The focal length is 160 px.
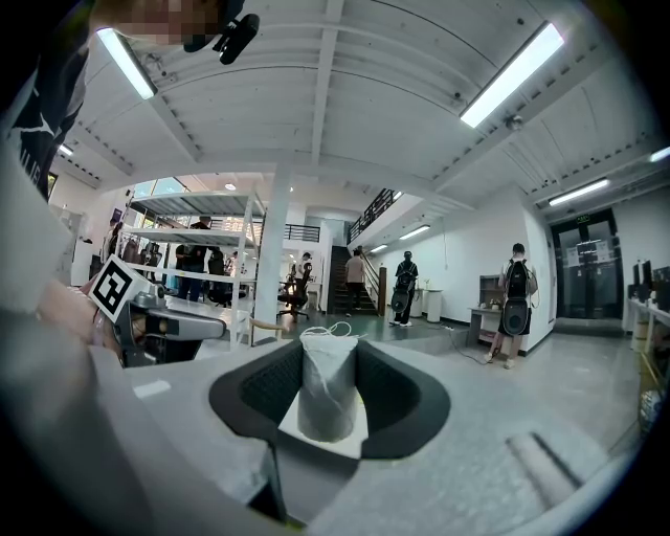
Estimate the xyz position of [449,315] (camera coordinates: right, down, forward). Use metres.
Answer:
(2.688, 1.169, 3.052)

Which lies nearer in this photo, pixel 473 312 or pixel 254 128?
pixel 254 128

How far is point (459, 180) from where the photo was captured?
2.156 meters

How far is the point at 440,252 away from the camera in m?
3.571

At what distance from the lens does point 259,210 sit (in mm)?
1854

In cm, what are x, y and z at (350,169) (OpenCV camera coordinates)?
(26.7, -143.0, 214.7)

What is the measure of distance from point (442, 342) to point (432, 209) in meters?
2.927

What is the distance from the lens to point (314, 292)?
14.955 feet

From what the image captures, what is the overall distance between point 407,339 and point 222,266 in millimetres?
3178

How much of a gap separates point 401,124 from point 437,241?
3180mm

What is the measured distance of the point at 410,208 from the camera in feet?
9.881

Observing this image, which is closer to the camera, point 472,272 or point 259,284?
point 259,284

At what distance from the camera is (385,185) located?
7.632 feet

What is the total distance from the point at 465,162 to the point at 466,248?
1916mm

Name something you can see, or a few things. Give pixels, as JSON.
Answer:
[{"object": "white wrapped roll", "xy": [328, 394]}]

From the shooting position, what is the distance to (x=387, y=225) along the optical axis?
4066mm

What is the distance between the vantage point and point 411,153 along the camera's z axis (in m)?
1.853

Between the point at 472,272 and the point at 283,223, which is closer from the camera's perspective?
the point at 283,223
